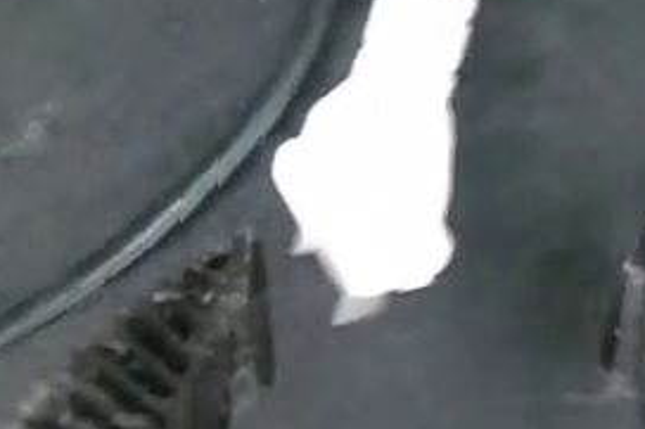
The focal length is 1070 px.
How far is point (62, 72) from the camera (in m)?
0.14
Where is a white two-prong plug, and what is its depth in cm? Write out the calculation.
Location: (375, 152)
Edge pixels: (298, 131), (454, 147)
Apparent size = √((454 - 298)² + (147 - 131)²) = 157 px
Real size ≈ 2.1 cm
Depth = focal length · real size / apparent size = 1070 · 2.1 / 157 = 14.3 cm
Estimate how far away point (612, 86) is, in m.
0.14
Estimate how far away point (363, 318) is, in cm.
15.5
